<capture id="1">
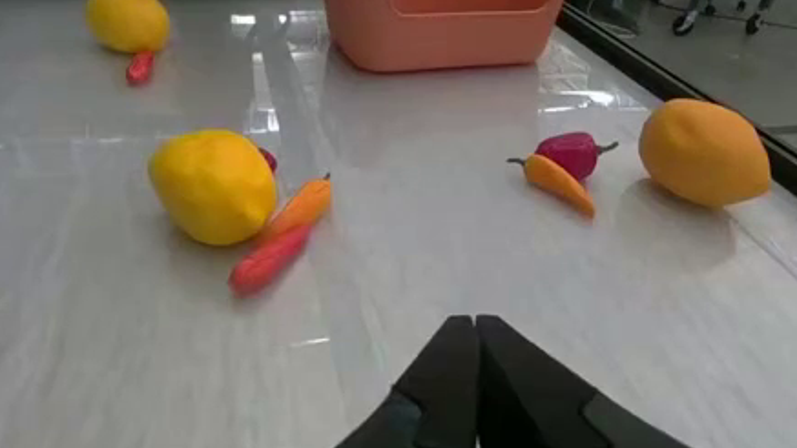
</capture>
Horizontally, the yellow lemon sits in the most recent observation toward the left.
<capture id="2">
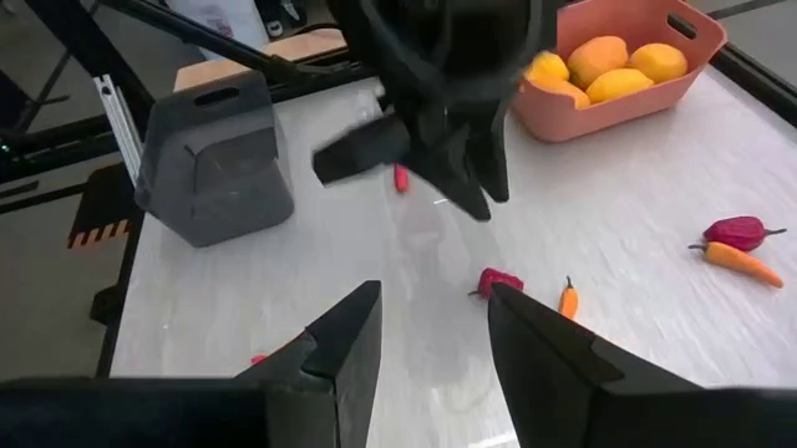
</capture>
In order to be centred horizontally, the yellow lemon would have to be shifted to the left.
